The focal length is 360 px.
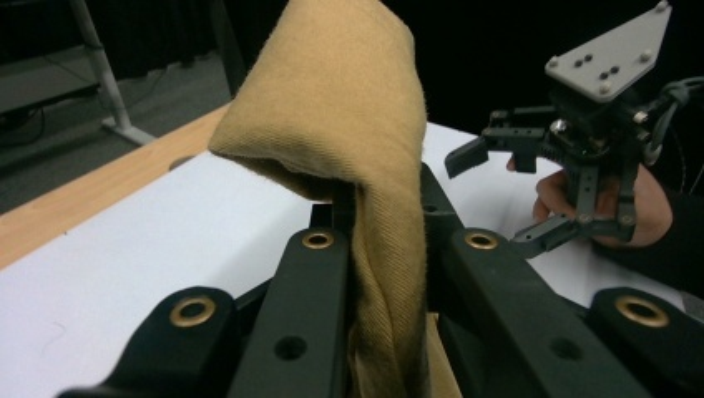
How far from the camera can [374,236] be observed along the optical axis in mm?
76

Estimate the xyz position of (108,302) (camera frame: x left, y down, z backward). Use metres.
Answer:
(0.184, 0.078, -0.271)

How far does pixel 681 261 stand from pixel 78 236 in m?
0.51

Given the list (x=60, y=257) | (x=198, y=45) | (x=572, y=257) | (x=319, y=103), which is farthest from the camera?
(x=198, y=45)

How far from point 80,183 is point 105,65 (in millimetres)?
1360

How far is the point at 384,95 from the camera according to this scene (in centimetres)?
9.1

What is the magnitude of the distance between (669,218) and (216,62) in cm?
251.1

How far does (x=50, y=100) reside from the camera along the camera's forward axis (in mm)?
1421

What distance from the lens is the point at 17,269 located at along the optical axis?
0.946 ft

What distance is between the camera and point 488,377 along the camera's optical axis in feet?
0.20

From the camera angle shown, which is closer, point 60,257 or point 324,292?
point 324,292

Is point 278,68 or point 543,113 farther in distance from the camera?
point 543,113

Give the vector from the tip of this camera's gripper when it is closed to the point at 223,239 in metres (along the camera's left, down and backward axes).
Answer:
(0.122, 0.041, -0.220)

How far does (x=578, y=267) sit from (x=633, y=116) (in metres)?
0.16

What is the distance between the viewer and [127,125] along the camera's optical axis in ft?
5.24

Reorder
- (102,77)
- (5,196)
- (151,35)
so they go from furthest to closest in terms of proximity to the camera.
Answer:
(151,35) → (102,77) → (5,196)

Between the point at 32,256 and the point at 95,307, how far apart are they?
0.09 meters

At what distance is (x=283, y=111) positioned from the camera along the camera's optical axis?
0.08 meters

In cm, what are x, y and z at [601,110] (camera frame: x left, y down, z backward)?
(-15.7, -5.6, -22.5)

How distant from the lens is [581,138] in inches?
10.07

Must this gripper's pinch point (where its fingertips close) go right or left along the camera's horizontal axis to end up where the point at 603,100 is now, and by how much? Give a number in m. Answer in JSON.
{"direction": "right", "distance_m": 0.149}

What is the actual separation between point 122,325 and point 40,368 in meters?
0.05

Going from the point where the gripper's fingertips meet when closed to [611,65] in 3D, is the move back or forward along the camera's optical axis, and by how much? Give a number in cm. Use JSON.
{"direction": "forward", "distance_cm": 11.3}

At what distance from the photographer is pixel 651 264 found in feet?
0.99

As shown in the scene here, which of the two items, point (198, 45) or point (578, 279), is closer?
point (578, 279)

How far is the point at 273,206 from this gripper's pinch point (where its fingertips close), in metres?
0.27

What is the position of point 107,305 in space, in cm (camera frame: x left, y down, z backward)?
(18.4, 8.0, -26.9)
